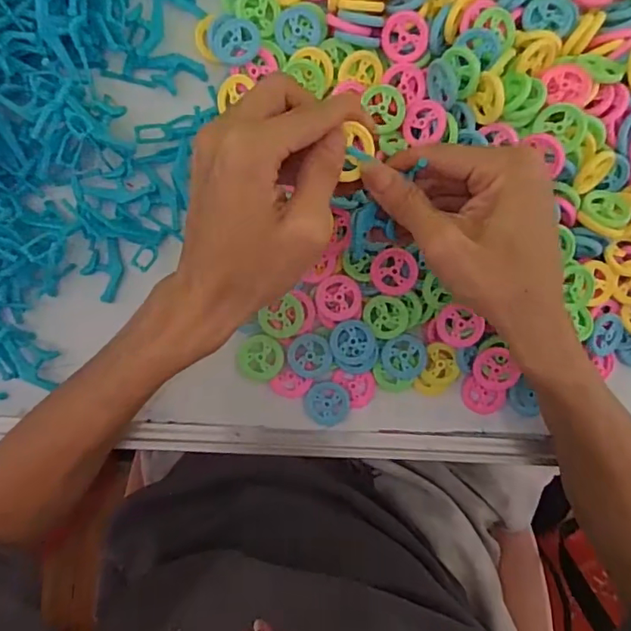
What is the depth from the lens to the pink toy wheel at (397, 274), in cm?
34.9
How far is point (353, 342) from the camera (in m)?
0.353
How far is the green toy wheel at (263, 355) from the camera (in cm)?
35.8
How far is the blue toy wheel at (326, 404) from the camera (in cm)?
36.1
